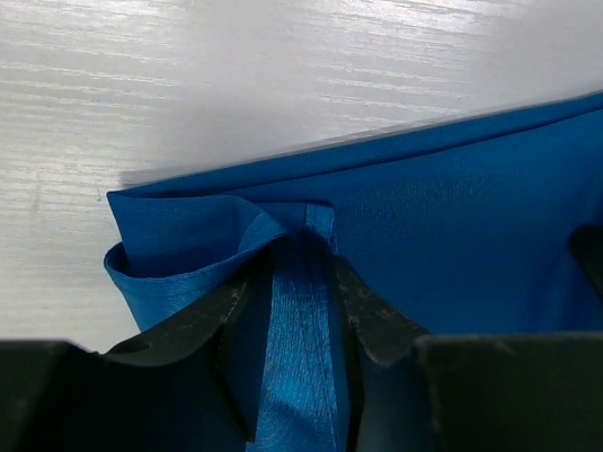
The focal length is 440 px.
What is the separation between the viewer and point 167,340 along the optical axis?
0.078 m

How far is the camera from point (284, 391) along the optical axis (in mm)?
166

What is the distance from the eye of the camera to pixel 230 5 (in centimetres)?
11.7

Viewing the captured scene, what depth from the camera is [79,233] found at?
142mm

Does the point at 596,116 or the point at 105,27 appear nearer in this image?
the point at 105,27

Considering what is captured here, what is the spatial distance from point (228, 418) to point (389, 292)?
9.6 cm

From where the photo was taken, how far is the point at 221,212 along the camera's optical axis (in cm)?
13.7

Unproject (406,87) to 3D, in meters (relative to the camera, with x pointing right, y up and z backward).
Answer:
(0.032, 0.043, -0.134)

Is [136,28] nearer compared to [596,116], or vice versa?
[136,28]

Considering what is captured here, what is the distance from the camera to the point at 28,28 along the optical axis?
11.3cm

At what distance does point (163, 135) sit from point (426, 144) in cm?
8.2

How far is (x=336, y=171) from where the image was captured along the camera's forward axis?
0.140m

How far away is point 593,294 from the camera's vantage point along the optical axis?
0.176 meters

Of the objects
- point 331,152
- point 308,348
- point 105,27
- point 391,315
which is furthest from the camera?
point 308,348

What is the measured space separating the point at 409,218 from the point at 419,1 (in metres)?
0.068

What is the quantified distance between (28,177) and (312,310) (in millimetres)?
99

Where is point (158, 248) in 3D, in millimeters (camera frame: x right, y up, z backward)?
(-45, -7, -140)

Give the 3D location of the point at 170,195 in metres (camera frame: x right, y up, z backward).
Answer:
(-0.040, 0.009, -0.138)

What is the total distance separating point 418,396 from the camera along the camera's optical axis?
37mm

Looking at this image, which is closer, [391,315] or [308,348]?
[391,315]

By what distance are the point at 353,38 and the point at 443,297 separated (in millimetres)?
102

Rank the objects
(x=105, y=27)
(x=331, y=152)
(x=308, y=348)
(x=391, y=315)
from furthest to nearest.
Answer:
(x=308, y=348) > (x=331, y=152) > (x=105, y=27) > (x=391, y=315)
